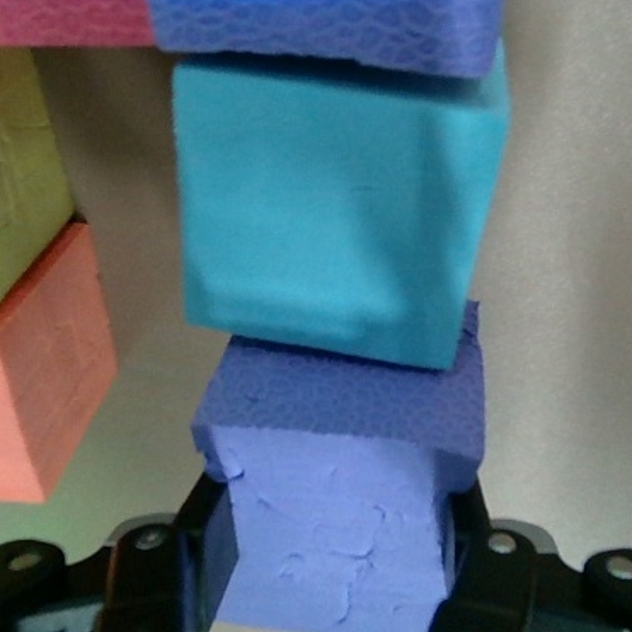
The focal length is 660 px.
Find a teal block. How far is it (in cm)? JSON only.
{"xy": [336, 181], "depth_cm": 12.5}
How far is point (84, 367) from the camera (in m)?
0.211
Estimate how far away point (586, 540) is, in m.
0.256
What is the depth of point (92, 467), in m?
0.271
